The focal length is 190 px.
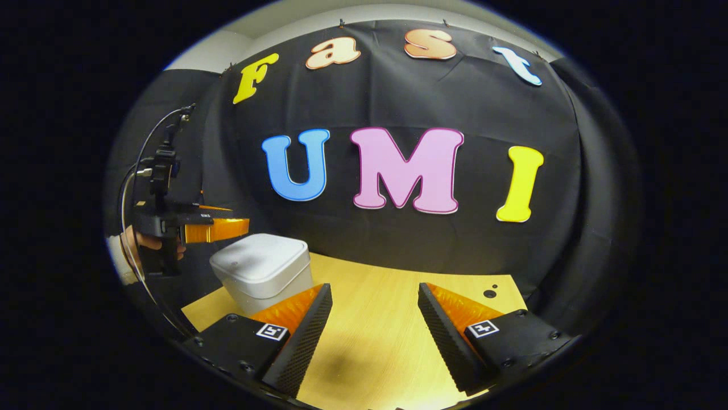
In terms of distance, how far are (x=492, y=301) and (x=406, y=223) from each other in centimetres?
53.2

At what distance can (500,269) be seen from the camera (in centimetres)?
63.1

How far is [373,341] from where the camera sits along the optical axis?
16.32 inches

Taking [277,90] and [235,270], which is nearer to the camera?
[235,270]

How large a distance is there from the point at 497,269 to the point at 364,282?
2.023ft

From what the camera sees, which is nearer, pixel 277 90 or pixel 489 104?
pixel 489 104

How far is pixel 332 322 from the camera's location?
495 millimetres

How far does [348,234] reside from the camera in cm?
77.6

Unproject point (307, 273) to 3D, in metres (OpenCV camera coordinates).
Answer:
(-0.150, 0.185, 0.430)

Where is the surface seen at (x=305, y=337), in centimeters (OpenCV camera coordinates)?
(-3.3, 7.9, 7.2)

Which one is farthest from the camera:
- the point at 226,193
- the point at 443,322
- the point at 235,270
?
the point at 226,193

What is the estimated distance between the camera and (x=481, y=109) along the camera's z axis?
43.0cm

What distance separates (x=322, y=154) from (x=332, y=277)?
0.58 meters

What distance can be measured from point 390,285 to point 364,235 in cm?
26.4

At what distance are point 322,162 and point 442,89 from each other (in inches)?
20.89

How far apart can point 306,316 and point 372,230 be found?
2.129 feet

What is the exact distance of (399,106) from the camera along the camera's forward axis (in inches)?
20.15

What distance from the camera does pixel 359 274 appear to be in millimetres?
766

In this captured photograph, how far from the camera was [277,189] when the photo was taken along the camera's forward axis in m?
0.75

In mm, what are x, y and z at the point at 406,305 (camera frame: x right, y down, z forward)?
(149, 394, 571)

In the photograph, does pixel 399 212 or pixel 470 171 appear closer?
pixel 470 171

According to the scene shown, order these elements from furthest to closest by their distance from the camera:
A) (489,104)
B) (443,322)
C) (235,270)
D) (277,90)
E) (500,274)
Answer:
1. (500,274)
2. (277,90)
3. (489,104)
4. (235,270)
5. (443,322)

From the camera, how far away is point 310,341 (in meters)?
0.08
